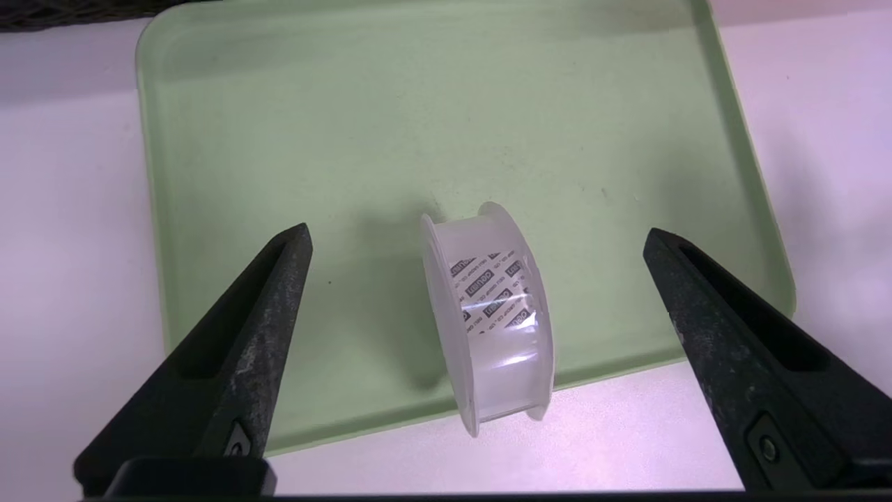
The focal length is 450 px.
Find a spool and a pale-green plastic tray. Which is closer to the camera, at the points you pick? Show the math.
Spool: at (481, 270), depth ≈ 17.8 cm
Pale-green plastic tray: at (348, 116), depth ≈ 28.5 cm
Compare the depths: 17.8 < 28.5
Closer to the camera: spool
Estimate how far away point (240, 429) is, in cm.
7.6
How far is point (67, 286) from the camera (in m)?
0.247
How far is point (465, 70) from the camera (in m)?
0.301
